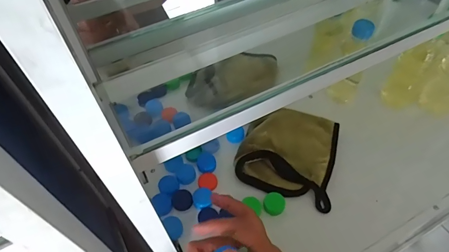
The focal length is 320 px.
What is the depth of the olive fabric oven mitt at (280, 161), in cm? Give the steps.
Opposite edges: (245, 136), (333, 169)
Actual size ≈ 15.4 cm
Size in the image = √((333 − 245)² + (169 − 136)²) = 94 px
Distance = focal length × actual size / size in the image = 320 × 15.4 / 94 = 52.4 cm
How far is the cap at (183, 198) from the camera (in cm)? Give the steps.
Opposite edges: (182, 189), (182, 211)
Actual size ≈ 3.4 cm
Size in the image = 211 − 189 = 22 px
Distance = focal length × actual size / size in the image = 320 × 3.4 / 22 = 49.5 cm
